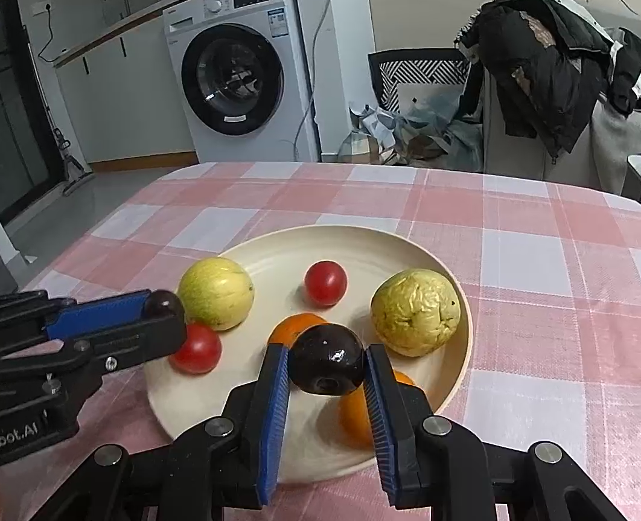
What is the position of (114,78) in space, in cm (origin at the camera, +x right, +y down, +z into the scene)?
(-117.7, -104.9, 170.0)

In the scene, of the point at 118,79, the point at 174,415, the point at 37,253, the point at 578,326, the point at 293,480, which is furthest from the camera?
the point at 118,79

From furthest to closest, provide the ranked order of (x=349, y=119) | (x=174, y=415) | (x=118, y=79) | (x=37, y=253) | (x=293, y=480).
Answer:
(x=118, y=79) > (x=37, y=253) > (x=349, y=119) > (x=174, y=415) > (x=293, y=480)

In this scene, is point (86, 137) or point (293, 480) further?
point (86, 137)

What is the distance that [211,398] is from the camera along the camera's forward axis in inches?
8.04

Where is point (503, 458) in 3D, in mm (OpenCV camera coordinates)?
(41, 44, 68)

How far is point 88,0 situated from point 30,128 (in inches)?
41.13

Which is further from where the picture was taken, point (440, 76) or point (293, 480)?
point (440, 76)

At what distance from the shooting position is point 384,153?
124.9cm

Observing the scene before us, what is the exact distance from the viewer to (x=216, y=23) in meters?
1.209

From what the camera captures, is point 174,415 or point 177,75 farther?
point 177,75

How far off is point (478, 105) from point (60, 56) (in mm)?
2528

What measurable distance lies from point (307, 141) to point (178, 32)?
763 millimetres

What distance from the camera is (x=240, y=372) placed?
217mm

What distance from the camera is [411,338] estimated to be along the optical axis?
0.606ft

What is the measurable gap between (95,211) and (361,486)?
207.3 cm

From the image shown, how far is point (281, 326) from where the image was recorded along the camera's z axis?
20.3cm

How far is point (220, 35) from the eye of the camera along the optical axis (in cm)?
123.4

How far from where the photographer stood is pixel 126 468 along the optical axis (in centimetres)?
6.4

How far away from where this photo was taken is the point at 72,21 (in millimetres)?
1761

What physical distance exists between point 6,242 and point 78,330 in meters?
1.705

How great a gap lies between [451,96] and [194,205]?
154.4cm

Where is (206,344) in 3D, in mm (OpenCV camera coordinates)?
(-68, 50, 211)
